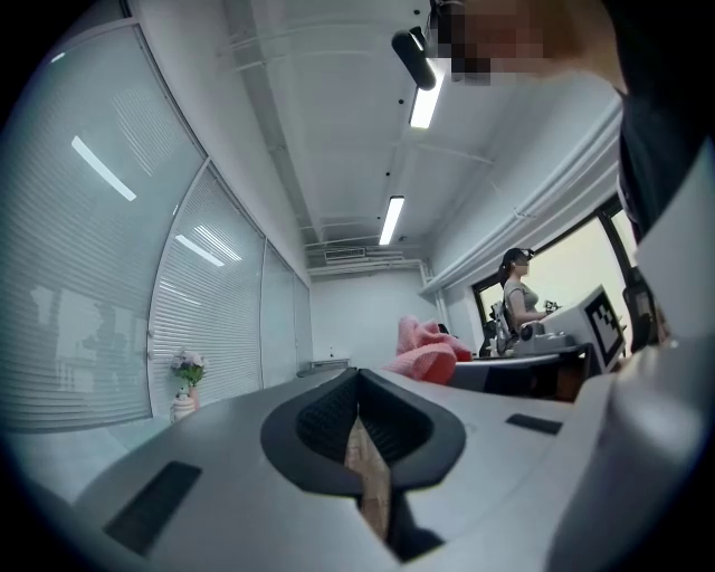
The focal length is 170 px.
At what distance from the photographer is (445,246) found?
3.51 m

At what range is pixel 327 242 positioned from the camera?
3711 mm

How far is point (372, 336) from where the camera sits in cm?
371.2

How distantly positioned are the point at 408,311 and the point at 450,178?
9.757ft

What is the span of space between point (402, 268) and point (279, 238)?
10.379 ft

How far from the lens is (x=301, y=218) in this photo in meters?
3.27

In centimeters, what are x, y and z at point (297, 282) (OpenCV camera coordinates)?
(-112.0, -5.7, 309.4)

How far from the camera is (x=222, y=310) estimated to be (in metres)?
1.05

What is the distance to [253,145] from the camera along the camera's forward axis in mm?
1470

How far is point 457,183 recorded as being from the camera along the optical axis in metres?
2.51

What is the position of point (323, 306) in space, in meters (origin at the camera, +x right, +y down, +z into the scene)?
(-0.787, 0.509, 3.905)

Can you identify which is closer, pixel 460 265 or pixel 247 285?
pixel 247 285

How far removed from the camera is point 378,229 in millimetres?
3771

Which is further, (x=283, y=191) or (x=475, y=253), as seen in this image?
(x=283, y=191)

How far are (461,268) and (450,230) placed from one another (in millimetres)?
1033

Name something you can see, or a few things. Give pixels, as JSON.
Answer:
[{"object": "cloth", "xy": [427, 349]}]

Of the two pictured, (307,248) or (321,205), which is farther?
(307,248)

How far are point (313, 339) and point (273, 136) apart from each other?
3729 mm
